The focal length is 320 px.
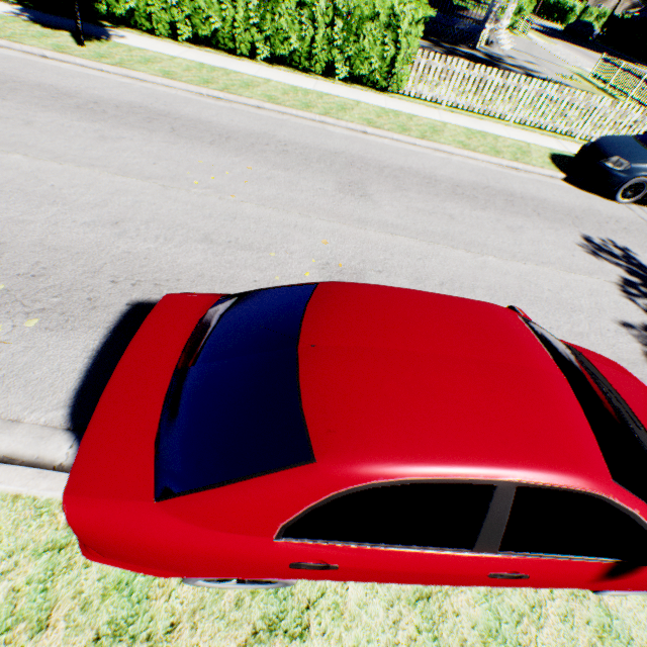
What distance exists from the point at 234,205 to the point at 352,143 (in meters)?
4.17

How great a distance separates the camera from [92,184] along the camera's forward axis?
16.6 feet

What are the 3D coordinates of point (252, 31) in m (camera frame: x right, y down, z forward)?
(-2.20, -9.02, 10.01)

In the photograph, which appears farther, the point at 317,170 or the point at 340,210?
the point at 317,170

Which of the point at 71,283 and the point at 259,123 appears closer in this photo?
the point at 71,283

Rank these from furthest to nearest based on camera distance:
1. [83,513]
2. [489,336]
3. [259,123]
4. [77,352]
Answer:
[259,123], [77,352], [489,336], [83,513]

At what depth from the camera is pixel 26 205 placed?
4.49 metres

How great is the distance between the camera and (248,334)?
2.05 metres

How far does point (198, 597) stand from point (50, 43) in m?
12.4

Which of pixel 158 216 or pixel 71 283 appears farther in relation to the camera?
pixel 158 216

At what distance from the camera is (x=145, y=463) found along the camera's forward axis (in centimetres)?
165

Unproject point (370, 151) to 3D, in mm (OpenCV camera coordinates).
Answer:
(1132, -4152, 7793)

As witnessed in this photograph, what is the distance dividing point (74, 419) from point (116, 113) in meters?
6.74

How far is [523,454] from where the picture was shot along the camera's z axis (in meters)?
1.60

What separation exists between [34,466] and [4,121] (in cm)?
656

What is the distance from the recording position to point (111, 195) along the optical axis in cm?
496

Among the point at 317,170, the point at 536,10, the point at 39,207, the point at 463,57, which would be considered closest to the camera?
the point at 39,207

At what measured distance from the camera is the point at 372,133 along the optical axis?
27.7 feet

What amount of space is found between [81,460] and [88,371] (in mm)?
1912

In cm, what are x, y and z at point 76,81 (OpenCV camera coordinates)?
(-561, -550, 734)

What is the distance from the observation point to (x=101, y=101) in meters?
6.92

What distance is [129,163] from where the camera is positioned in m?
5.61

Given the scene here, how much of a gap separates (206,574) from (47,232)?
468 cm
